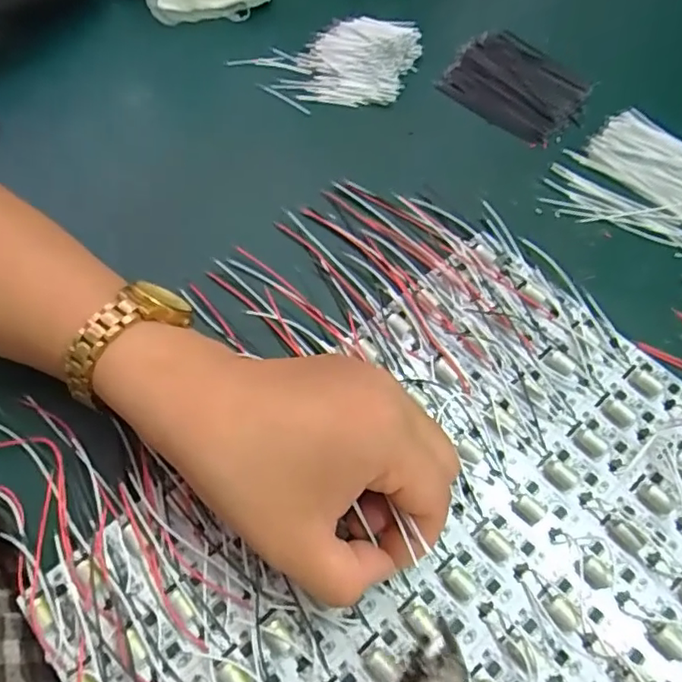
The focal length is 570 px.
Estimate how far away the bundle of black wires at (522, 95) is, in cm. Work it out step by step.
Edges: (461, 49), (577, 123)
Real span ~ 9.1 cm
Span in pixels = sqrt((577 - 461)**2 + (123 - 49)**2) = 138 px
Depth = focal length * real span / span in pixels = 570 * 9.1 / 138 = 37.6 cm
